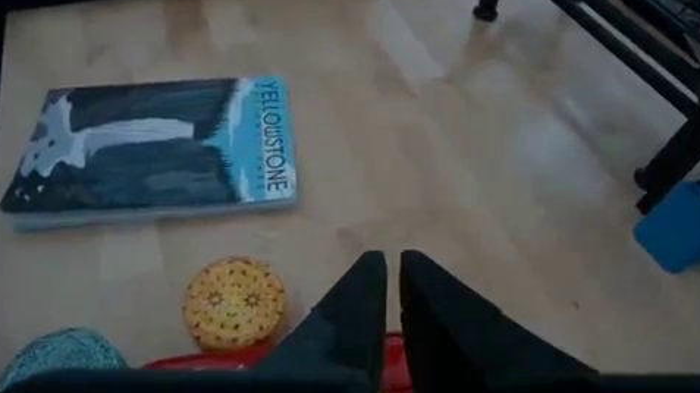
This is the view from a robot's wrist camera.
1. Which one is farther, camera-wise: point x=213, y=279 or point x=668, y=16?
point x=668, y=16
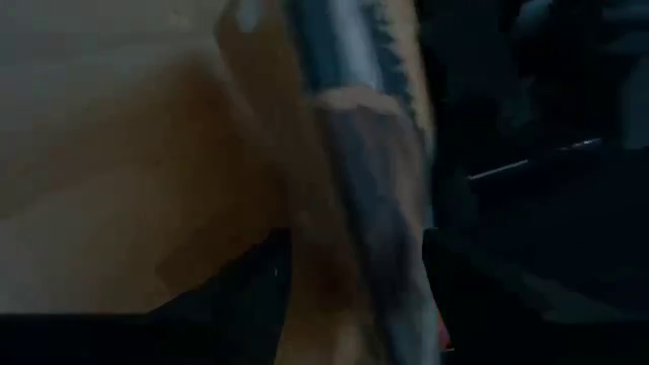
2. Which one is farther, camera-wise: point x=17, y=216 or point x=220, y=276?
point x=17, y=216
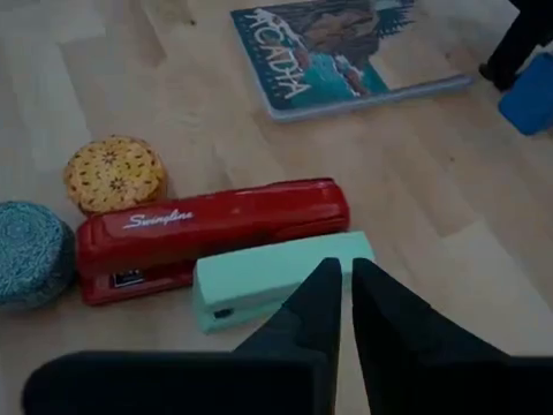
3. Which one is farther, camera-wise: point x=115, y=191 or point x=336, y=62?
point x=336, y=62
